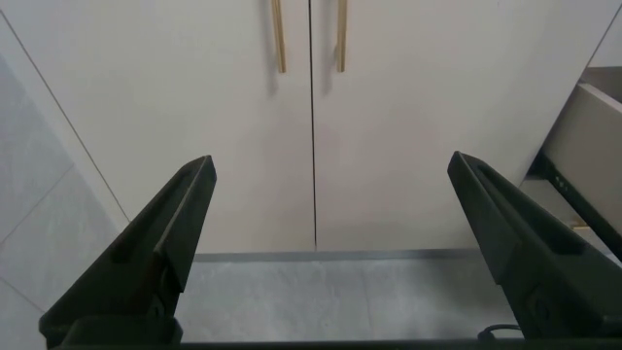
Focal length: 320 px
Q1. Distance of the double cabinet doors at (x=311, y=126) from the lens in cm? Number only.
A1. 47.7

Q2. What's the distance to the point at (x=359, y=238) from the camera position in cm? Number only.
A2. 66.5

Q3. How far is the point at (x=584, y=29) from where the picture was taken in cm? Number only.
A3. 39.1

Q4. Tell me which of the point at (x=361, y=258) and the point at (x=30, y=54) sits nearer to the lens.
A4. point at (x=30, y=54)

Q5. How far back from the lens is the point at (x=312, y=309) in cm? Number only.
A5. 71.6

